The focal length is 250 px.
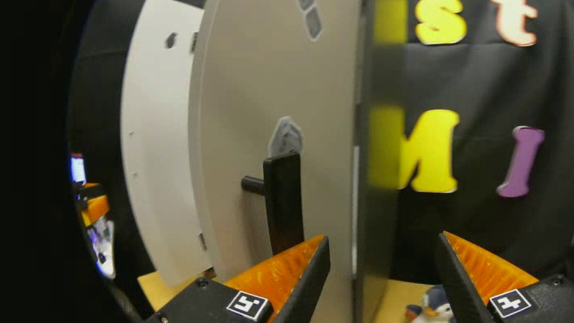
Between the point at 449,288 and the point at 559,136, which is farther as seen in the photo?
the point at 559,136

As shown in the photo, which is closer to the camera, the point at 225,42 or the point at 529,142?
the point at 225,42

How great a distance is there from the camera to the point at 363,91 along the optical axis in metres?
0.29

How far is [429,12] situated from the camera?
642mm

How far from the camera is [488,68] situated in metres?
0.57

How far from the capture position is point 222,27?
11.9 centimetres

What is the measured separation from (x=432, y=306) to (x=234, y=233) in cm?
51.3

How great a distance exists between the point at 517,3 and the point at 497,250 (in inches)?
47.51

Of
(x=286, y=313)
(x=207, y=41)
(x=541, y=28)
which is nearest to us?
(x=286, y=313)

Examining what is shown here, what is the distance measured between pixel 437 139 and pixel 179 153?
834 millimetres

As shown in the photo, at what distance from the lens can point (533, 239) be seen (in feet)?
1.80

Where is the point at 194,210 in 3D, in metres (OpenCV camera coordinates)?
(-0.298, 0.161, 0.685)

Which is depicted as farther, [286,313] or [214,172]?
[214,172]

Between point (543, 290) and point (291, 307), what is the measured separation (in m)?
0.10

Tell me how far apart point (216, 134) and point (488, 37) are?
3.156 feet

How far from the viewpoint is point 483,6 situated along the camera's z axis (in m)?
0.51

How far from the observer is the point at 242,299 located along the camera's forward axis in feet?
0.26

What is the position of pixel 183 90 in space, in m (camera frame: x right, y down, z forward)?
(-0.312, -0.208, 0.607)

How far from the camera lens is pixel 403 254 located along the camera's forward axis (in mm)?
889

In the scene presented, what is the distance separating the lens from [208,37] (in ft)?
0.38

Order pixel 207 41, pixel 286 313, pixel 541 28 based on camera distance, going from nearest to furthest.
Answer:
1. pixel 286 313
2. pixel 207 41
3. pixel 541 28

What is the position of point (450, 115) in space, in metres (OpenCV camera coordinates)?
(0.543, -0.180, 0.690)

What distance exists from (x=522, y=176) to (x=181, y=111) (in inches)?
44.99
